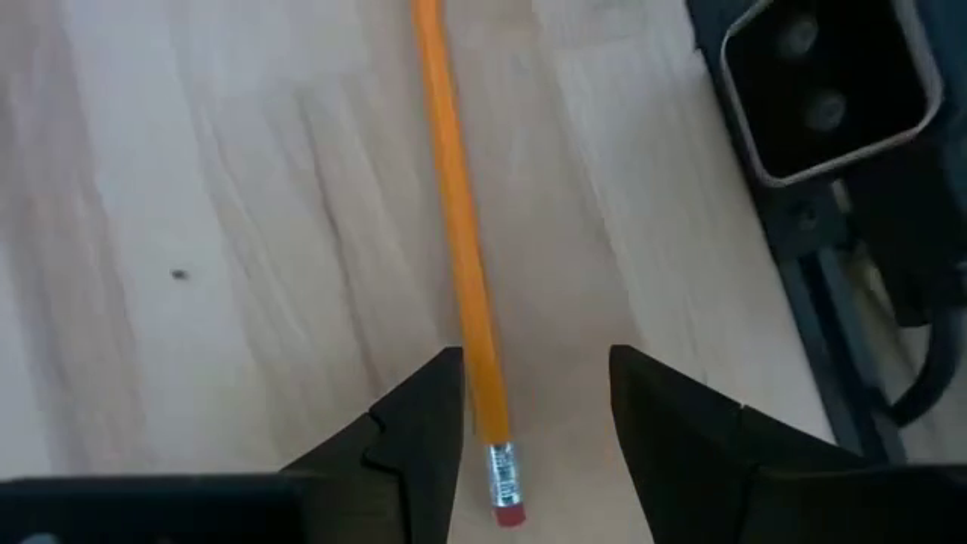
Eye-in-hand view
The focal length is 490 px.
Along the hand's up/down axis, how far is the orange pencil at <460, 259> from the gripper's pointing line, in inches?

Up by 0.7 inches

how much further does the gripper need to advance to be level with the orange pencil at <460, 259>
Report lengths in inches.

0.7 inches

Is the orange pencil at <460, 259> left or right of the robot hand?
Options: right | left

left

